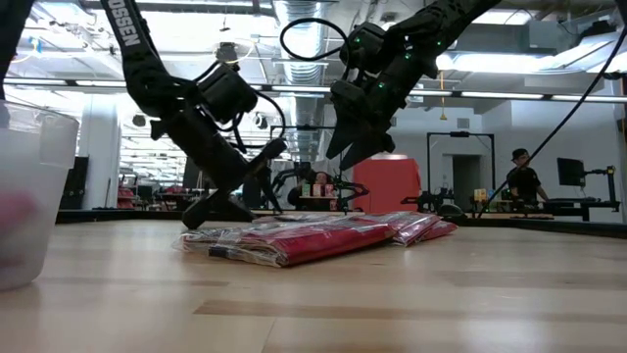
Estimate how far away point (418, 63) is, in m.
0.48
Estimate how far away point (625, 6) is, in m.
0.42
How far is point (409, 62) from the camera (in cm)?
48.3
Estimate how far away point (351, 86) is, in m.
0.43
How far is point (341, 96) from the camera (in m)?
0.43
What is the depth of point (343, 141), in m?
0.47
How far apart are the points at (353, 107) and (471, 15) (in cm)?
23.2
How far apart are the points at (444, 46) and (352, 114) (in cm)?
20.0
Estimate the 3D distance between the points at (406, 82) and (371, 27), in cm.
11.9
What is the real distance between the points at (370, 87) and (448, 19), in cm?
14.3
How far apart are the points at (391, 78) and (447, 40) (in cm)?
11.0
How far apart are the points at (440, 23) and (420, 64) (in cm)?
6.0
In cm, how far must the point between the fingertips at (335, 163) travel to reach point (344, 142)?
5.2
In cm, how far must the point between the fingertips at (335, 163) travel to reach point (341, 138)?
5.3
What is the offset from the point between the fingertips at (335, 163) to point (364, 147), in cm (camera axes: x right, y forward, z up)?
5.1, 2.1, 2.7
